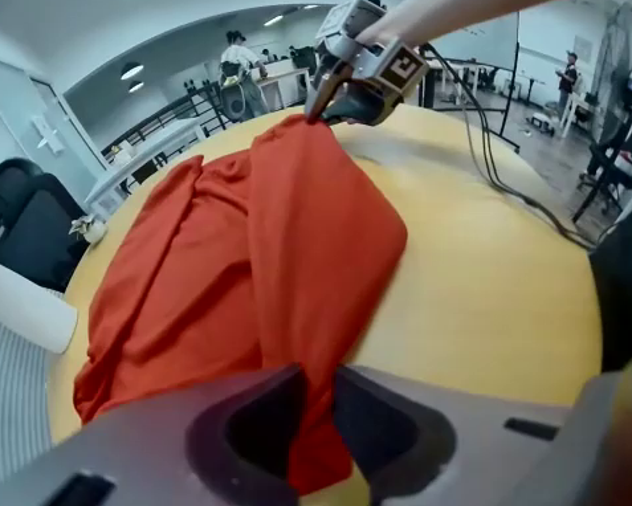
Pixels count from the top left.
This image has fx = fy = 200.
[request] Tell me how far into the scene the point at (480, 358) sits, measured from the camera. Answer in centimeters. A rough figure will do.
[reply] ~9 cm
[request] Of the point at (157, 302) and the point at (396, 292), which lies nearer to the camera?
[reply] the point at (396, 292)
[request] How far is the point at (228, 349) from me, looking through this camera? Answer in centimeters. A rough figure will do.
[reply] ~13 cm
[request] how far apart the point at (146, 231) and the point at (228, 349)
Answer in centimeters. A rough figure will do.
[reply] ~23 cm
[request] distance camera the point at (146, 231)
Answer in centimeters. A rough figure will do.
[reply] ~24 cm
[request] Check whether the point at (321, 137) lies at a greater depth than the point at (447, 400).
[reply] yes
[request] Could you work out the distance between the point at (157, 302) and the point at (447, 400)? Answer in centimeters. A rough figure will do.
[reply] ~23 cm
